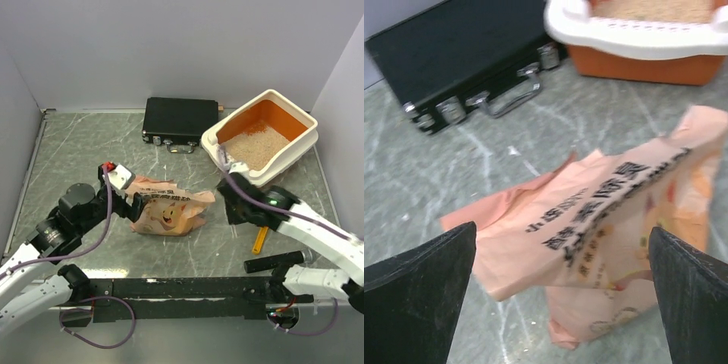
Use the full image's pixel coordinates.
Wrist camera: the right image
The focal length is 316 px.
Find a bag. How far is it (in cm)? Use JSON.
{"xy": [615, 217], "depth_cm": 25.6}
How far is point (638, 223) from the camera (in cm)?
27.2
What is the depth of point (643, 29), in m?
0.41
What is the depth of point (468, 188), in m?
0.45
